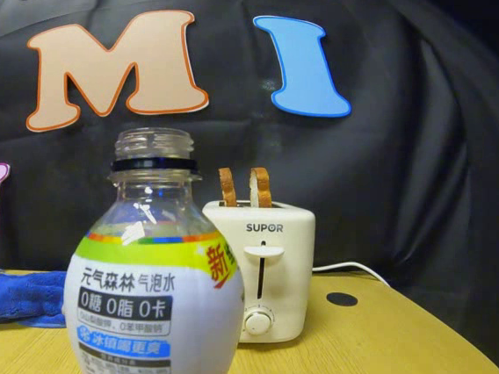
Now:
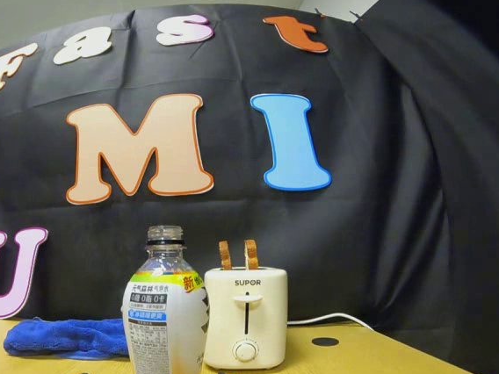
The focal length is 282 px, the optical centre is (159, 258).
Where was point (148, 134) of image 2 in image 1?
[126, 49]
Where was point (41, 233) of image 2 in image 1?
[2, 169]
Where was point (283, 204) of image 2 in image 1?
[294, 131]
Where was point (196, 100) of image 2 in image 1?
[186, 16]
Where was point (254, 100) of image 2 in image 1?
[257, 20]
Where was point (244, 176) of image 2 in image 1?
[247, 94]
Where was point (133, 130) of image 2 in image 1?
[107, 46]
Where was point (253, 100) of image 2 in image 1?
[256, 20]
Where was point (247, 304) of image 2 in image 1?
[262, 259]
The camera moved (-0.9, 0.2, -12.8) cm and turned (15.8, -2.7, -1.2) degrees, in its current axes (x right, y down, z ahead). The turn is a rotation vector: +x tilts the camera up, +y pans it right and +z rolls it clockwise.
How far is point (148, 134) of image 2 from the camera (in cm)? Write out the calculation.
Match in image 1: (126, 49)
Lens distortion: too large to triangulate
Depth ≈ 78.0 cm
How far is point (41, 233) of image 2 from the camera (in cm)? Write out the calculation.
Match in image 1: (2, 169)
Lens distortion: too large to triangulate
Depth ≈ 86.7 cm
